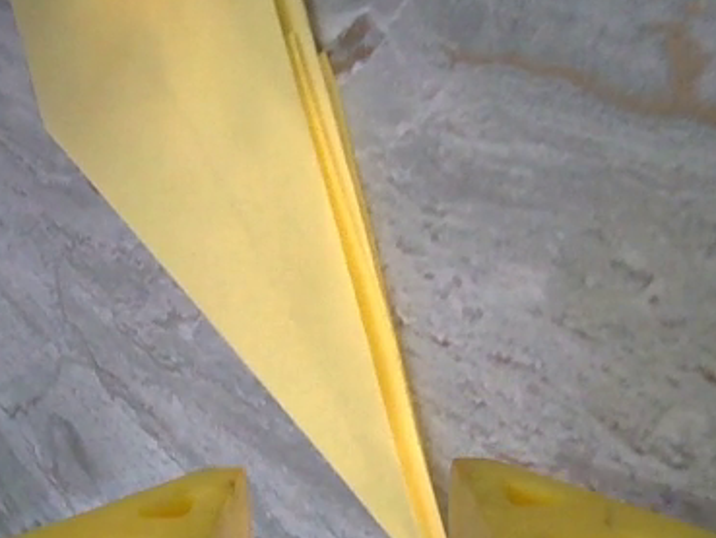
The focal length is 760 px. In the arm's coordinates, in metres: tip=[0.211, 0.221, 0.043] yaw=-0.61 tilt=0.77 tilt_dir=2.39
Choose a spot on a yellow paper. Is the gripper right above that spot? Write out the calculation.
Yellow paper: pixel (177, 67)
Where the gripper would land: (488, 397)
Error right in the image ≈ -0.068 m
Error up in the image ≈ 0.044 m
Image right, in the arm's axes = (cos(yaw), sin(yaw)) = (cos(-0.61), sin(-0.61)) = (0.820, -0.573)
Image up, in the arm's axes = (-sin(yaw), cos(yaw)) = (0.573, 0.820)
Move = error right * image right + error up * image up = -0.068 * (0.820, -0.573) + 0.044 * (0.573, 0.820) = (-0.031, 0.075) m
Target = tip + move = (0.211, 0.221) + (-0.031, 0.075) = (0.180, 0.296) m
Distance to move = sqrt((-0.031)^2 + 0.075^2) = 0.081 m
Lined up (within 0.02 m)? 0.081 >= 0.02, so no
